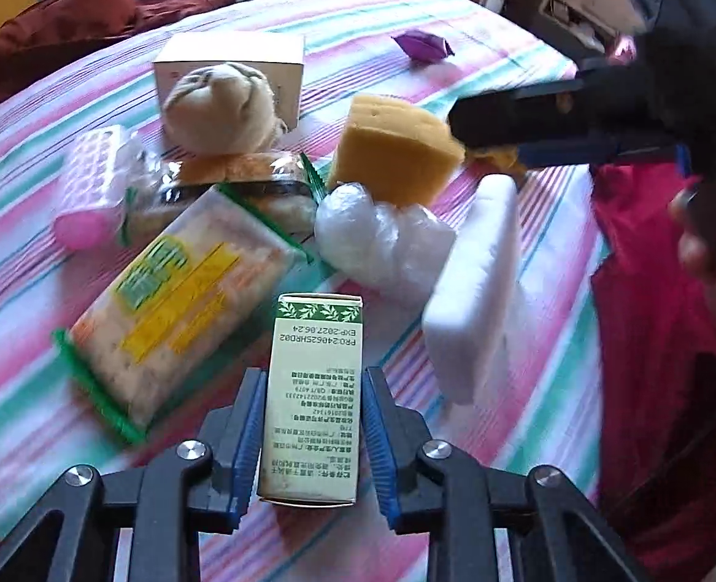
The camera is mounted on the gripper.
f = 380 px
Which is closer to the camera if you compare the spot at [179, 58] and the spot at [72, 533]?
The spot at [72, 533], I think.
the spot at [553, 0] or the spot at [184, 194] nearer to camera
The nearer one is the spot at [184, 194].
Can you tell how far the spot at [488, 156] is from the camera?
0.248 metres or so.
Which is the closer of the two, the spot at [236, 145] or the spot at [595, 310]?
The spot at [236, 145] is in front.
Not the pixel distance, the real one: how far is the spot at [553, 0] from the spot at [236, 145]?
Close to 2.830 metres.
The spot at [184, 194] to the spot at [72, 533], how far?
Roughly 0.161 metres in a straight line.
